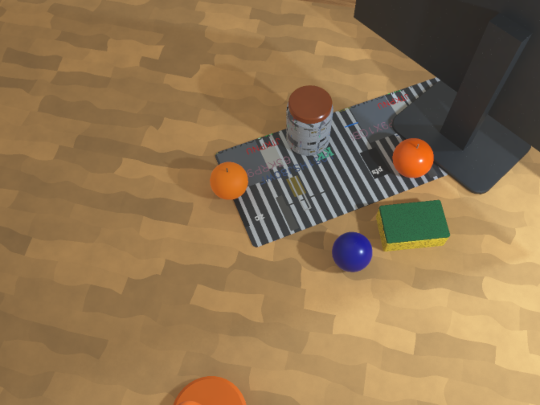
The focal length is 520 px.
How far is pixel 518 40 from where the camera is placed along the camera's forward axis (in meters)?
0.717

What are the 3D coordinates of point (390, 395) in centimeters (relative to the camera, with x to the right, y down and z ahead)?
(17.9, 28.6, 77.1)

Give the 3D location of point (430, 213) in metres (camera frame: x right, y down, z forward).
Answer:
(0.266, 0.018, 0.864)

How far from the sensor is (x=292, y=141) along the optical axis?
3.098 ft

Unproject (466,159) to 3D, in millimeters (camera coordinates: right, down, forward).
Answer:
(358, -78, 944)

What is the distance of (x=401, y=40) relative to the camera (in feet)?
3.077

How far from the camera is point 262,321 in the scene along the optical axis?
0.827m

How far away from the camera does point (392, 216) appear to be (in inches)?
33.97

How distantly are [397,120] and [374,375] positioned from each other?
0.472 m

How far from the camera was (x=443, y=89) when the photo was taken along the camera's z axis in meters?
1.021

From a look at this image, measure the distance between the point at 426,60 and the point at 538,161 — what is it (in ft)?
0.926

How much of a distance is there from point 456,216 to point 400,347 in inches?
10.04

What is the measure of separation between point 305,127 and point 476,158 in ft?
1.066

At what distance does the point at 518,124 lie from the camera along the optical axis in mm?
846

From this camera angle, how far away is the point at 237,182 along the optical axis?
88.4 centimetres

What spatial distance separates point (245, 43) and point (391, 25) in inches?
12.61

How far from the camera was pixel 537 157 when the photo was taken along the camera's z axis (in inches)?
37.65

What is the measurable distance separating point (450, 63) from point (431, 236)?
29.6cm
